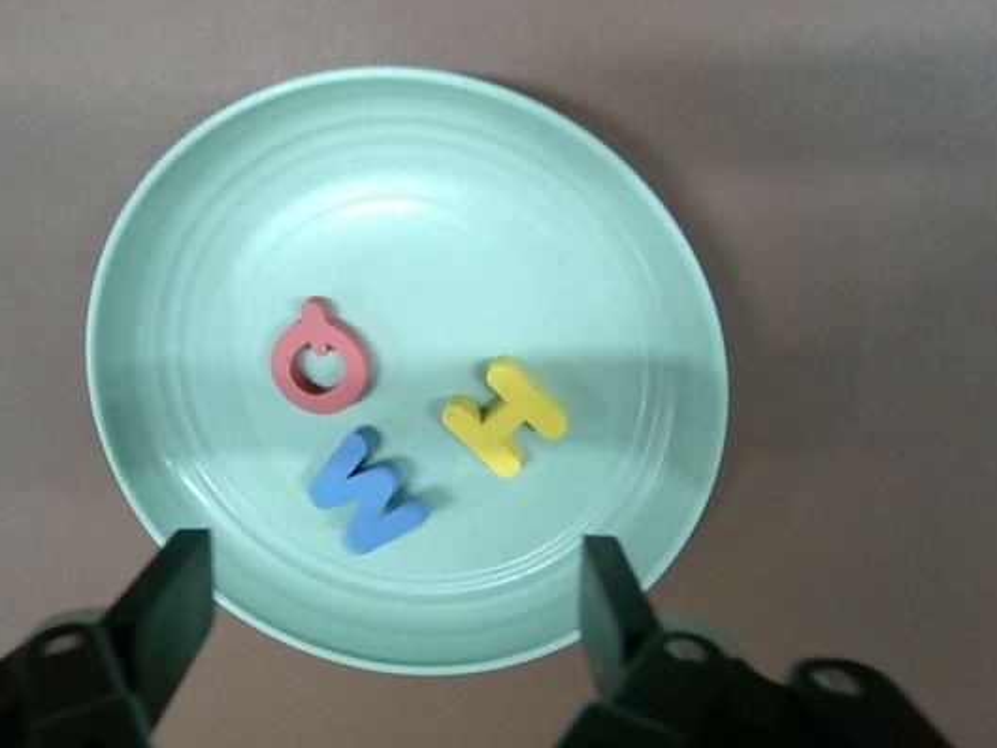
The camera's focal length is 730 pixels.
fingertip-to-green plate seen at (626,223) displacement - right: 0.063 meters, up: 0.081 meters, forward: 0.052 meters
